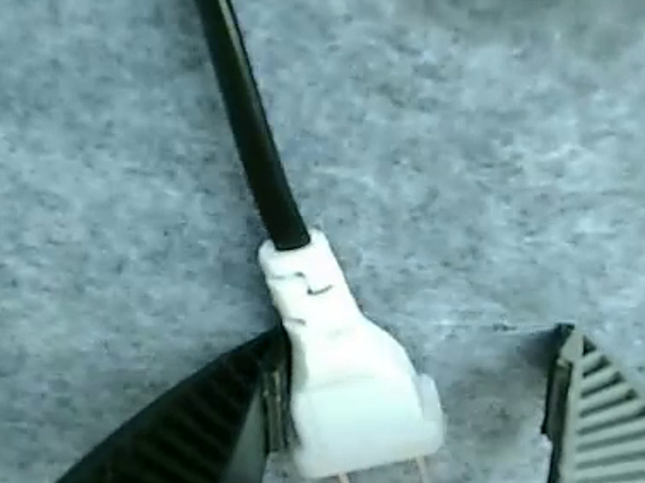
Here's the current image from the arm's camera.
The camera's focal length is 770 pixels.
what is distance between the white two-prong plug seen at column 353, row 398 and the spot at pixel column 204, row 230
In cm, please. 3.5 centimetres
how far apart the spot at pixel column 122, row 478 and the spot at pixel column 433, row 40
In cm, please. 6.9 centimetres
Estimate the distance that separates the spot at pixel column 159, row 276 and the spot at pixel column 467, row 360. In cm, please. 5.4 centimetres
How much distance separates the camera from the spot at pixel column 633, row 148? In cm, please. 11.4 centimetres
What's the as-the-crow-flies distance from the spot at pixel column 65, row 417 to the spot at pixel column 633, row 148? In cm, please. 10.6 centimetres
